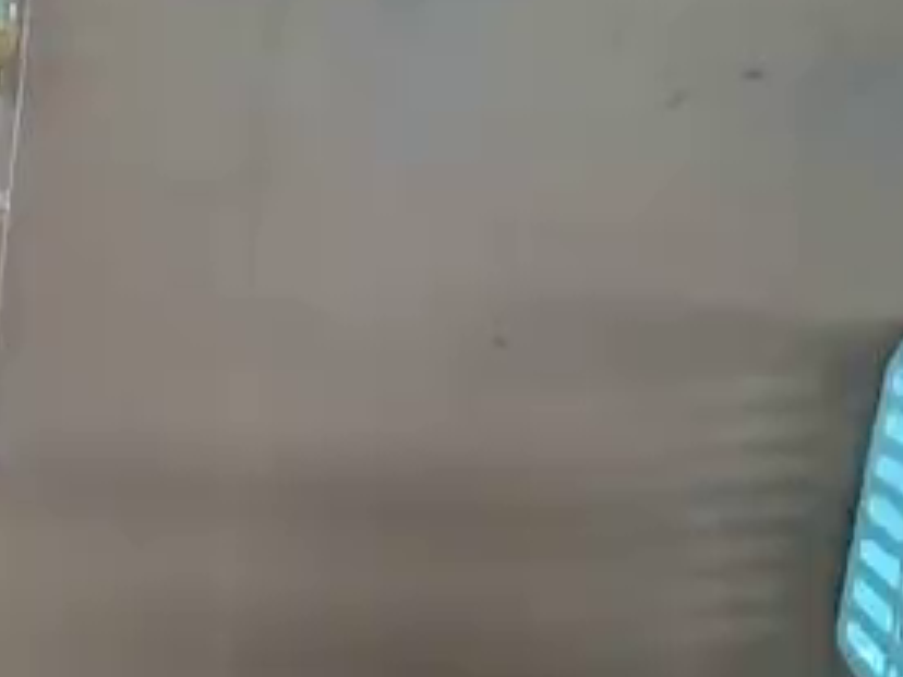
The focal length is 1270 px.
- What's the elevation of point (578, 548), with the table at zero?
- 0.0cm.
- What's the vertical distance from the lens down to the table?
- 58.7cm.
